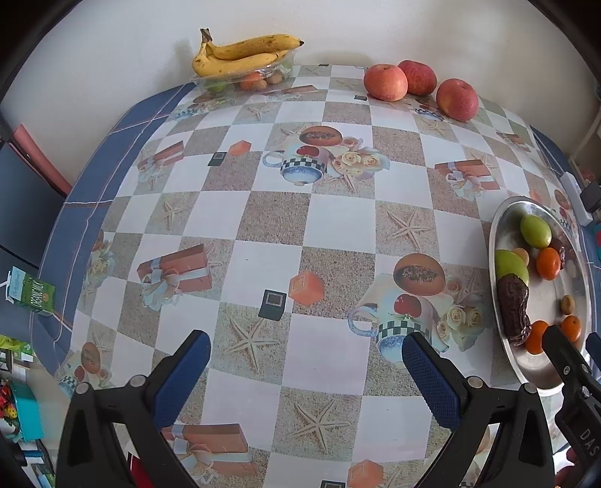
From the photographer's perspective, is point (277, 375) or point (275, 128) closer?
point (277, 375)

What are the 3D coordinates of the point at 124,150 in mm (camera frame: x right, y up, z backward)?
(-368, 232, -320)

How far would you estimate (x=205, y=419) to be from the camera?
0.518 ft

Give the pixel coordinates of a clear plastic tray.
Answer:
(210, 81)

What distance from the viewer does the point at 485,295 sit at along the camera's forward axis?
0.178 metres

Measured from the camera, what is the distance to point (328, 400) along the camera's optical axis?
16.2 centimetres

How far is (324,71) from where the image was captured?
343 millimetres

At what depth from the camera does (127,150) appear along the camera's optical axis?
1.039 feet

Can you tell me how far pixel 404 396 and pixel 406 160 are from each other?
0.252 m

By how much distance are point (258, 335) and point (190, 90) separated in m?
0.556

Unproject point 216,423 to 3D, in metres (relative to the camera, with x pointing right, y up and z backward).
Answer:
(-0.077, -0.140, -0.157)

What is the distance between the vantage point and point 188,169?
26.3cm

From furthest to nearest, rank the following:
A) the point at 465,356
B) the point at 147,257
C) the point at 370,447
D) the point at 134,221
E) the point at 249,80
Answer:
the point at 249,80 → the point at 134,221 → the point at 147,257 → the point at 465,356 → the point at 370,447

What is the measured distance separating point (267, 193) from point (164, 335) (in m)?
0.182

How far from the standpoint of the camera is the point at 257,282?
0.202 metres

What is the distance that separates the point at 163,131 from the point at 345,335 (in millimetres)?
435

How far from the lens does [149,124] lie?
0.340 m

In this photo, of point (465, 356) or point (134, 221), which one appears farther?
point (134, 221)
